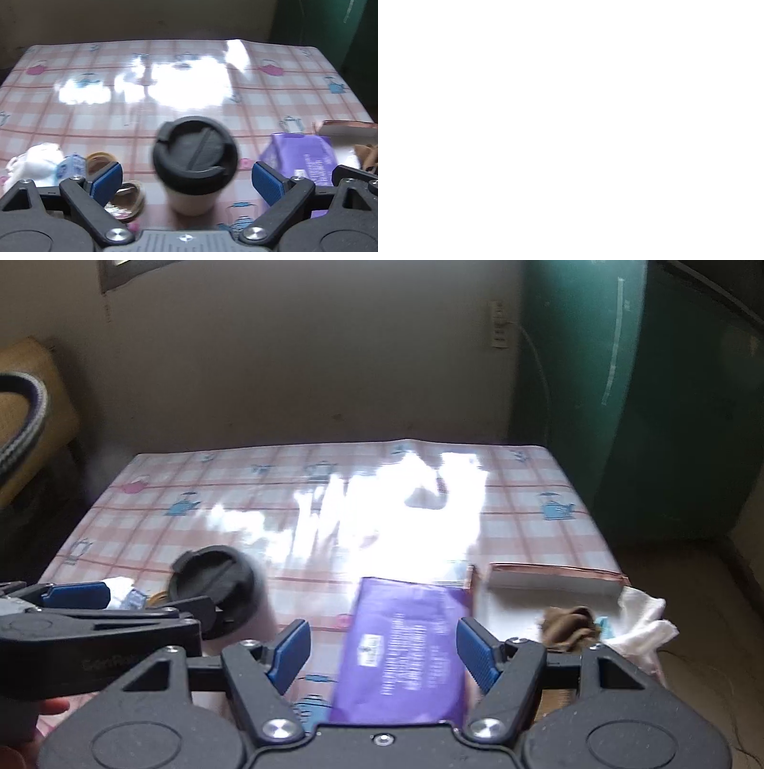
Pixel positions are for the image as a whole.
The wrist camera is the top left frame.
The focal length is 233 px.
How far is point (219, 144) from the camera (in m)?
0.217
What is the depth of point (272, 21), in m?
1.196
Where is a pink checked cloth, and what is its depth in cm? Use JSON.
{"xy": [189, 86], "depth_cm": 46.2}
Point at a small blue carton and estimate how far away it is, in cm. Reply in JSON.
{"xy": [71, 167], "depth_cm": 26.9}
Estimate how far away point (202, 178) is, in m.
0.191
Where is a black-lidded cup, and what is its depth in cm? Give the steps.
Location: (195, 158)
Edges: (159, 179), (236, 146)
Span in the image = √((236 − 159)² + (179 − 146)²) = 84 px
Real span ≈ 7.9 cm
Depth = focal length × real span / span in the image = 233 × 7.9 / 84 = 21.9 cm
